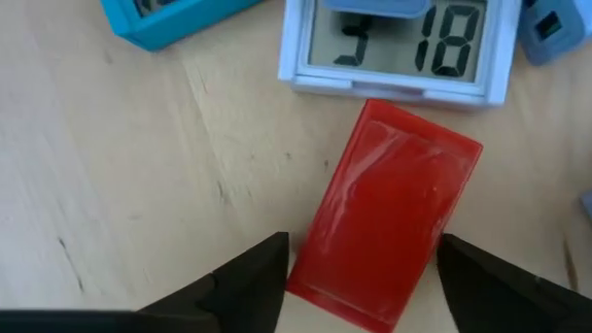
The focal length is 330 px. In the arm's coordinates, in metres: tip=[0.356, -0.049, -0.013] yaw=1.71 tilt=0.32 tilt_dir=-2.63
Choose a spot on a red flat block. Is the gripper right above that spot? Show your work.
Red flat block: pixel (388, 210)
Where the gripper would land: (362, 247)
Offset right in the image ~ 0.007 m
Offset up in the image ~ 0.015 m
Image right, in the arm's axes = (cos(yaw), sin(yaw)) = (cos(1.71), sin(1.71)) = (-0.139, 0.990)
Image up, in the arm's axes = (-sin(yaw), cos(yaw)) = (-0.990, -0.139)
Move = offset right * image right + offset up * image up = 0.007 * (-0.139, 0.990) + 0.015 * (-0.990, -0.139) = (-0.016, 0.005) m
New position = tip + move = (0.356, -0.049) + (-0.016, 0.005) = (0.340, -0.044) m
Length of the move = sqrt((-0.016)**2 + 0.005**2) = 0.017 m
Lined up (within 0.02 m)? 0.017 < 0.02, so yes
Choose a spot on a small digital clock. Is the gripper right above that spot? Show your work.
Small digital clock: pixel (398, 43)
Where the gripper would land: (362, 247)
Offset right in the image ~ 0.010 m
Offset up in the image ~ 0.058 m
Image right, in the arm's axes = (cos(yaw), sin(yaw)) = (cos(1.71), sin(1.71)) = (-0.139, 0.990)
Image up, in the arm's axes = (-sin(yaw), cos(yaw)) = (-0.990, -0.139)
Move = offset right * image right + offset up * image up = 0.010 * (-0.139, 0.990) + 0.058 * (-0.990, -0.139) = (-0.059, 0.002) m
New position = tip + move = (0.356, -0.049) + (-0.059, 0.002) = (0.297, -0.047) m
Length of the move = sqrt((-0.059)**2 + 0.002**2) = 0.059 m
Lined up (within 0.02 m)? 0.059 >= 0.02, so no
